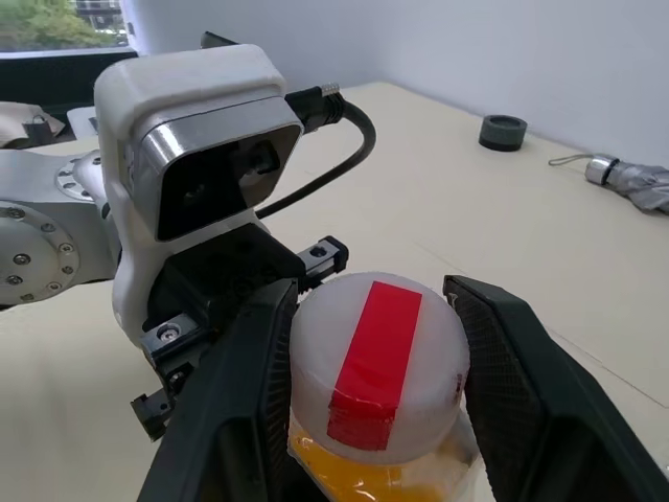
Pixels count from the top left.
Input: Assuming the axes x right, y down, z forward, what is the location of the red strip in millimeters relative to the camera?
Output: (8, 24, 75)
